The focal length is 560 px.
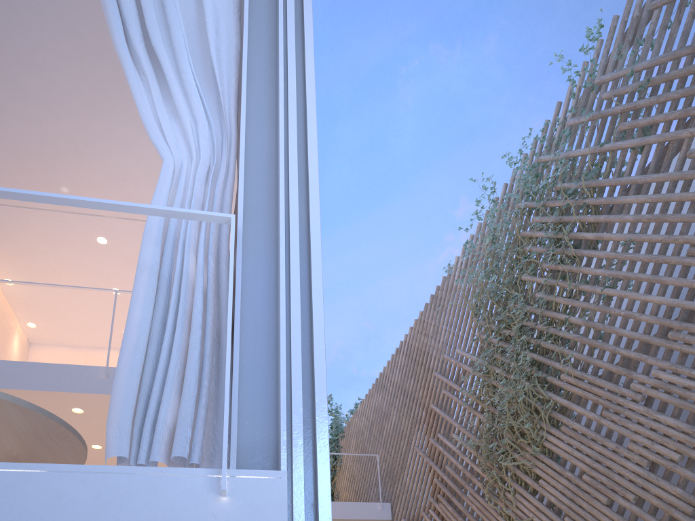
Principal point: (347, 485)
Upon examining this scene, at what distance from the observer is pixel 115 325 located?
4.18 m

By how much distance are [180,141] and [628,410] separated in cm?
205

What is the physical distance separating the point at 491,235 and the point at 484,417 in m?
1.12

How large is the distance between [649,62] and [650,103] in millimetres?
191

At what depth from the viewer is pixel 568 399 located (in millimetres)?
2920

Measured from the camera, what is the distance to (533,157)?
3402 millimetres

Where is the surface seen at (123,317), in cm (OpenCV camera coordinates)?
(-164, -123, 409)

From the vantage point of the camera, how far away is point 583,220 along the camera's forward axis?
2.81m

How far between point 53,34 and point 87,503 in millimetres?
2627

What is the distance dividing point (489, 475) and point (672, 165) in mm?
2714

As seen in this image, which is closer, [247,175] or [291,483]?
[291,483]

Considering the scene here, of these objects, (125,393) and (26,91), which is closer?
(125,393)

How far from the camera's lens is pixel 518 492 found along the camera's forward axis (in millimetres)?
3224

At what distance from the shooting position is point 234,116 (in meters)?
1.31

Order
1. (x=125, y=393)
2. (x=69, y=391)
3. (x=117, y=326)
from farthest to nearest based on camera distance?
(x=117, y=326) → (x=69, y=391) → (x=125, y=393)

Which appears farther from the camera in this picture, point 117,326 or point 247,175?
point 117,326

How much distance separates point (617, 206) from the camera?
2.68 meters

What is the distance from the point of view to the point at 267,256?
1.12 m

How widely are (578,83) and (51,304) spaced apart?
11.7 feet

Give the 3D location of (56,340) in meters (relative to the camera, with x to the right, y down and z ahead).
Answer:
(-2.24, -1.12, 4.30)

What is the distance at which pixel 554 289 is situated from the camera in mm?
3108

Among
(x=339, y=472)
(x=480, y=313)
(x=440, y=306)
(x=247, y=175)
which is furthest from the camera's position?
(x=339, y=472)

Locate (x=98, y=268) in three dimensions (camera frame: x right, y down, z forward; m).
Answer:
(-1.62, -1.40, 3.63)
